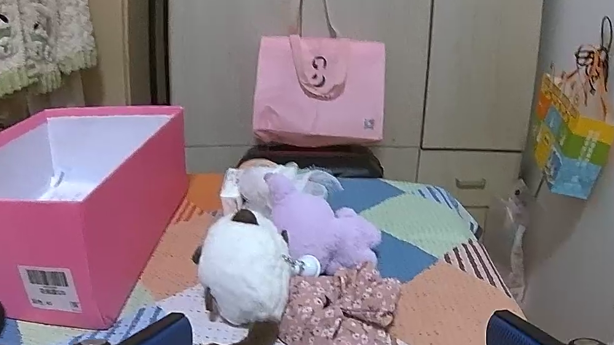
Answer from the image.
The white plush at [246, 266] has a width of 70mm.
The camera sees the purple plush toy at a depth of 405mm.
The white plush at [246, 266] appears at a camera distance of 323mm.
